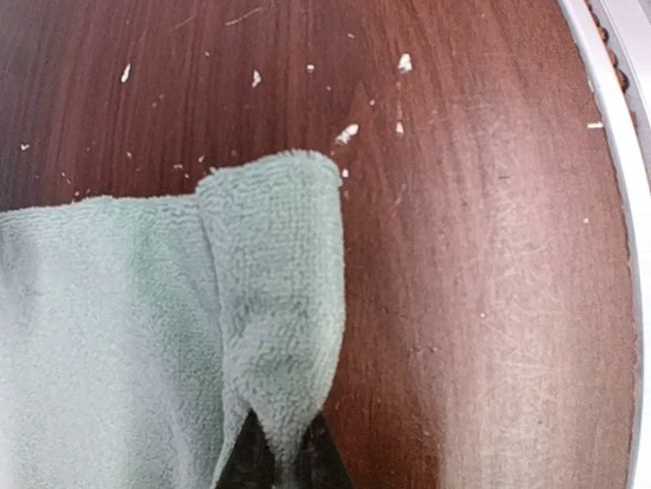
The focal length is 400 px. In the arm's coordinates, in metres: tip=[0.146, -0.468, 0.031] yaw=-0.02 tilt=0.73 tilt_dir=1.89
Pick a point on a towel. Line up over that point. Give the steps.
Towel: at (109, 355)
Going straight down, the gripper lands at: (285, 429)
Gap right in the picture ≈ -0.070 m
Gap up in the picture ≈ 0.014 m
Picture right, in the arm's axes = (cos(yaw), sin(yaw)) = (cos(-0.02), sin(-0.02)) = (1.000, -0.020)
Picture up, in the arm's axes = (-sin(yaw), cos(yaw)) = (0.020, 1.000)
Move = gap right × picture right + gap up × picture up = -0.070 × (1.000, -0.020) + 0.014 × (0.020, 1.000) = (-0.070, 0.015) m
Goal = tip + move = (0.146, -0.468) + (-0.070, 0.015) = (0.076, -0.453) m
Distance to move = √((-0.070)² + 0.015²) = 0.072 m
Already lined up (within 0.02 m)? 0.072 ≥ 0.02, so no
